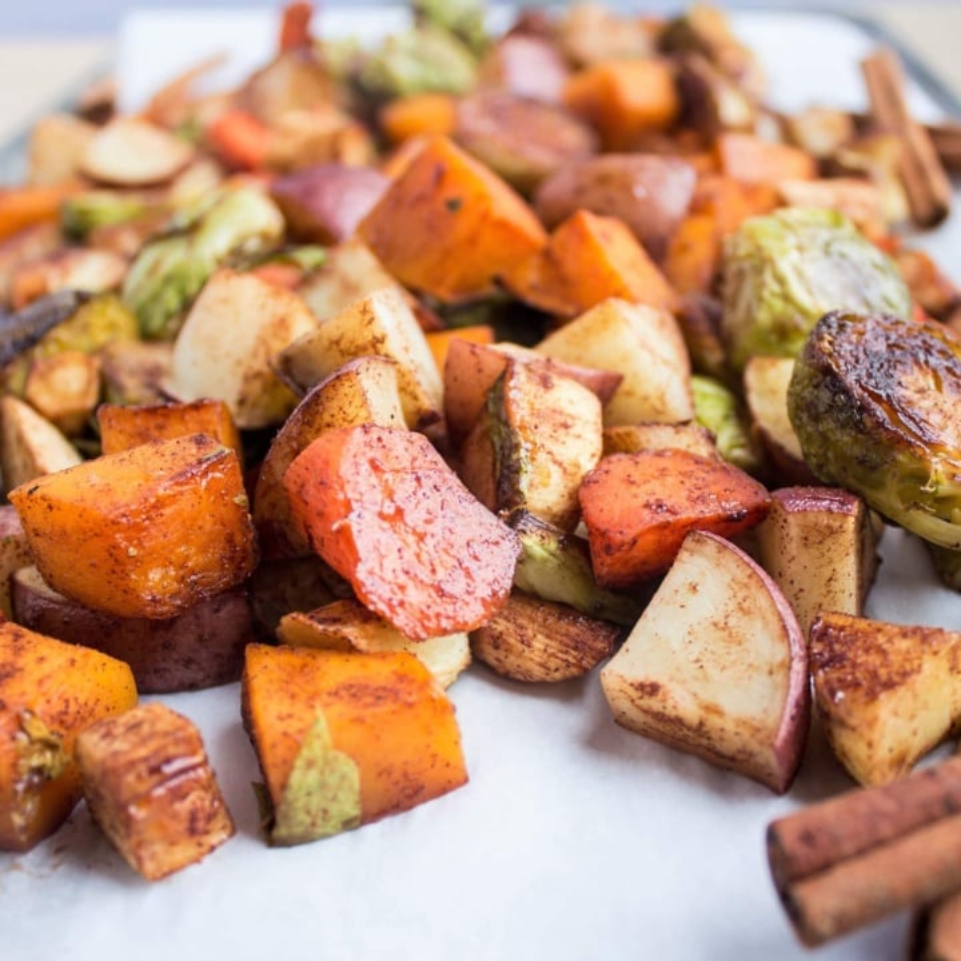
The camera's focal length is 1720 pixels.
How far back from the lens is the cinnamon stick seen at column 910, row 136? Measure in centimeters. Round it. Around 43 cm.
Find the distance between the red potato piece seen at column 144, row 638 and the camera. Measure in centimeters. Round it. Around 27 cm.
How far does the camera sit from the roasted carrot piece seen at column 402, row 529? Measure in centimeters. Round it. Around 25 cm.
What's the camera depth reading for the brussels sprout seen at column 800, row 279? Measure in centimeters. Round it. Around 31 cm.
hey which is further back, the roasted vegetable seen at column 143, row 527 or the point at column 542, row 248 The point at column 542, row 248.
